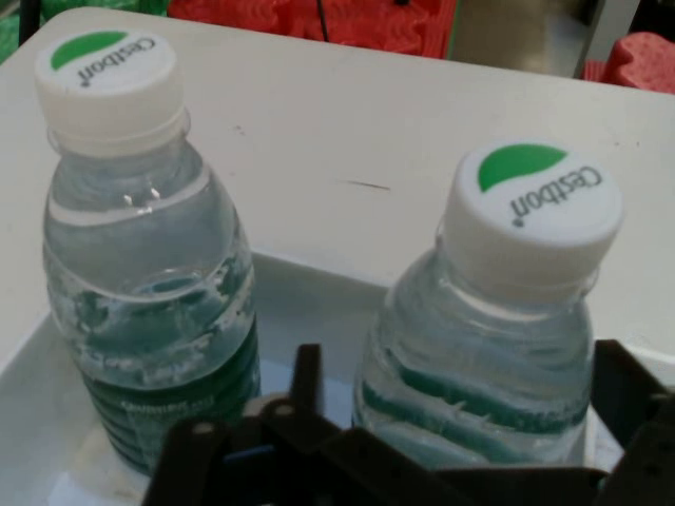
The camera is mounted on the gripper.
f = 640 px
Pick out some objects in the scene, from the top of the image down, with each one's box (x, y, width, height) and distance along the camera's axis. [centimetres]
- red plastic chair: [168, 0, 291, 58], 66.4 cm
- white plastic tray: [0, 256, 620, 250], 26.3 cm

